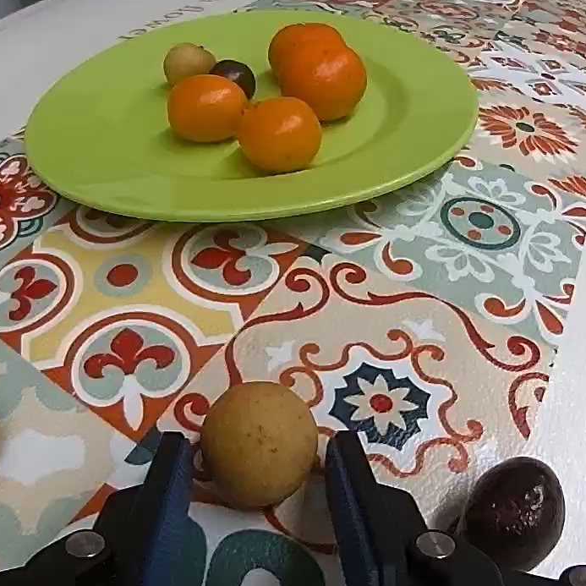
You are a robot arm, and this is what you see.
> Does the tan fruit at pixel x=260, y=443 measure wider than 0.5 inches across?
yes
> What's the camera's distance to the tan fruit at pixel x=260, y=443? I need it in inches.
about 4.4 inches
